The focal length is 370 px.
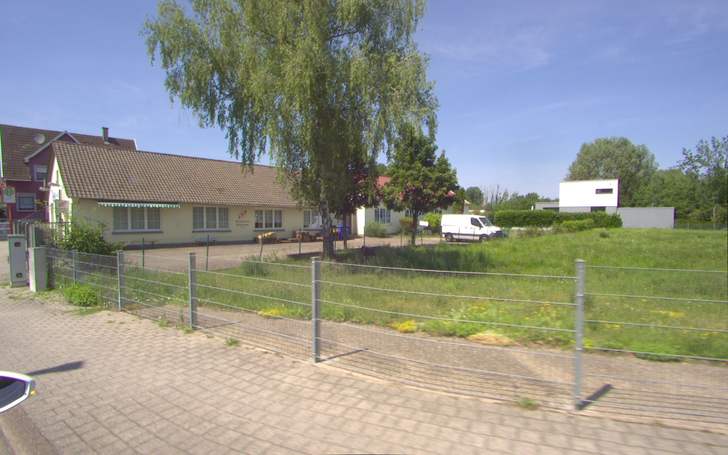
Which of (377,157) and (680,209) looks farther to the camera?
(680,209)

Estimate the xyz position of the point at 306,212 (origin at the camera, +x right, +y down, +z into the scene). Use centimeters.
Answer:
(-508, -186, 3239)

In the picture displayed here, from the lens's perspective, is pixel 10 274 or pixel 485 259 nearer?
pixel 10 274

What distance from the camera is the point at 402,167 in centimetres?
2475

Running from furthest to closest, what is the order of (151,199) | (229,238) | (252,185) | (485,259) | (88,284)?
(252,185)
(229,238)
(151,199)
(485,259)
(88,284)

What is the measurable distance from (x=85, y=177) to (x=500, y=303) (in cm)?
2489

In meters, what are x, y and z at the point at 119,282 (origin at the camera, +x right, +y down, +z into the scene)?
(-5.62, 1.06, 8.53)

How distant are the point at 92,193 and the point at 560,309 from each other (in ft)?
80.1

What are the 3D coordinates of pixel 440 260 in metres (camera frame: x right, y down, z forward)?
(2.98, 0.99, 14.71)

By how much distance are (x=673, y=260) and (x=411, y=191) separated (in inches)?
616

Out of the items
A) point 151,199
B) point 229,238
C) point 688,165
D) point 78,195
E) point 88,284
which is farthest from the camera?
point 688,165

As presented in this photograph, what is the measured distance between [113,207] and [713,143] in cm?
7444

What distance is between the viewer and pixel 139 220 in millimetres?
23473

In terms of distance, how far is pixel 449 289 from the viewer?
9977 millimetres

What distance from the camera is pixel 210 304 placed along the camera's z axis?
7.20m

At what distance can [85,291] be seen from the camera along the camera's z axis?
7837 mm

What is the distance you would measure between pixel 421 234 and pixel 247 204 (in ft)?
66.5

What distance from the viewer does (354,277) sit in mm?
12084

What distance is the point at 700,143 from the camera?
5735cm

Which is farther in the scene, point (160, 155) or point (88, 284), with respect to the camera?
point (160, 155)

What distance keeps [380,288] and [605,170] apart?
7520cm

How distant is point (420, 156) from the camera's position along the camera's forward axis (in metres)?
24.4

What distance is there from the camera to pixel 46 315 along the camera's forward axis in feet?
22.6
